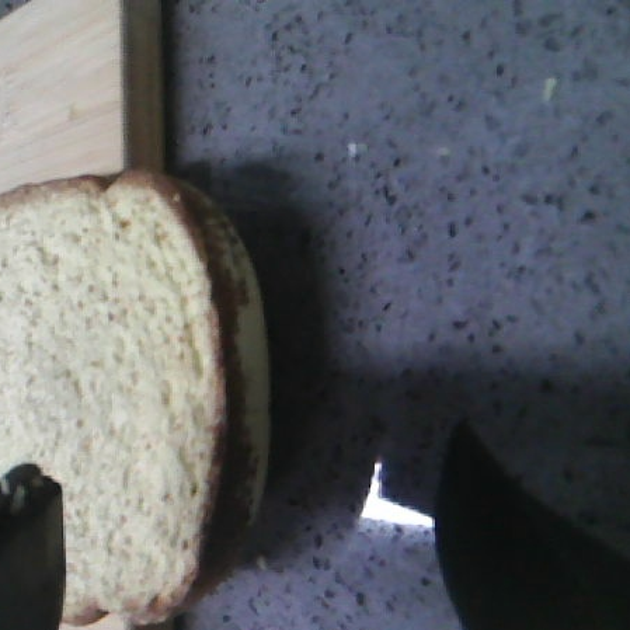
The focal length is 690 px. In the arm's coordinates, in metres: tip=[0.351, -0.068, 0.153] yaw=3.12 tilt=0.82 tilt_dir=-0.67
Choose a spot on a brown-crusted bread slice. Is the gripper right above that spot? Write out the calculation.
Brown-crusted bread slice: at (83, 336)
Spot straight below the gripper: (388, 478)
Gap right in the image ≈ -0.063 m
Gap up in the image ≈ 0.034 m
Image right, in the arm's axes = (cos(yaw), sin(yaw)) = (cos(3.12), sin(3.12)) = (-1.000, 0.022)
Image up, in the arm's axes = (-sin(yaw), cos(yaw)) = (-0.022, -1.000)
Move = gap right × image right + gap up × image up = -0.063 × (-1.000, 0.022) + 0.034 × (-0.022, -1.000) = (0.062, -0.035) m
New position = tip + move = (0.351, -0.068) + (0.062, -0.035) = (0.413, -0.103) m
Distance to move = √(0.062² + (-0.035)²) = 0.071 m
Lined up (within 0.02 m)? 0.071 ≥ 0.02, so no
